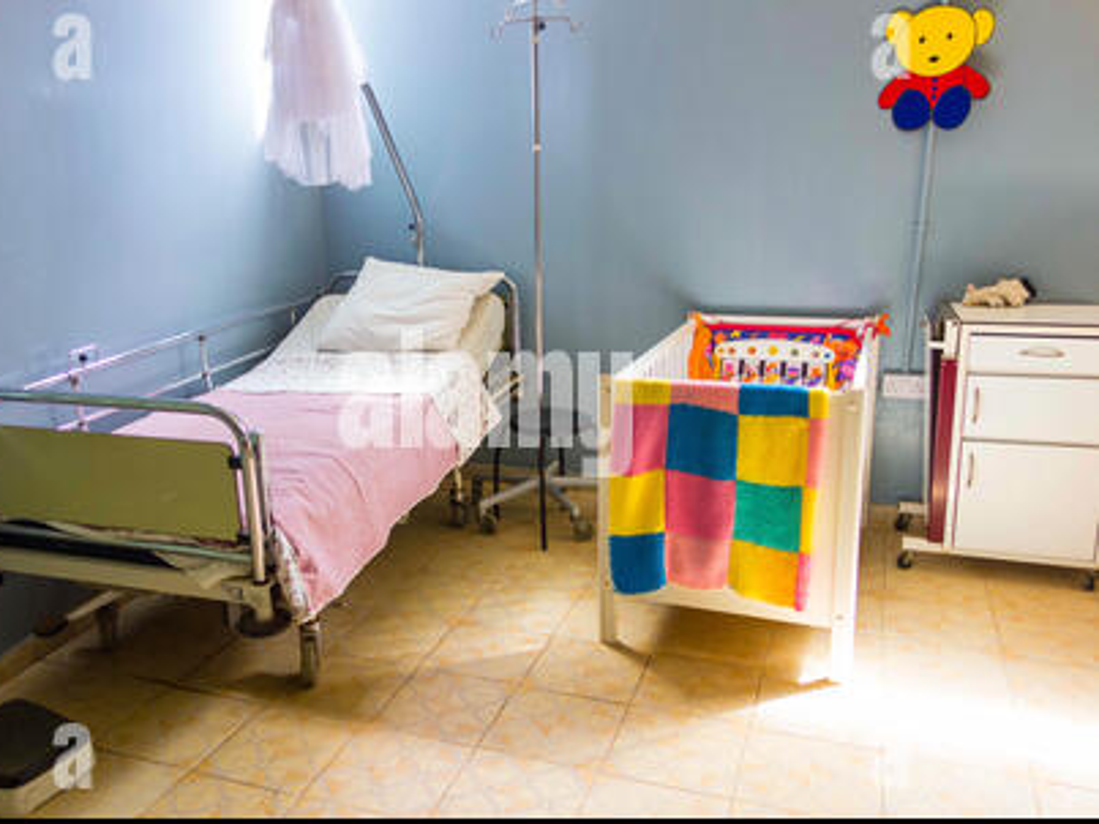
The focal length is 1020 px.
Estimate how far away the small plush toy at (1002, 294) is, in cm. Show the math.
Opposite edges: (962, 294), (1034, 294)
True span ≈ 21.6 cm
Span in the image = 1034 - 962 = 72 px
Distance = focal length · true span / span in the image = 1020 · 21.6 / 72 = 306.0 cm
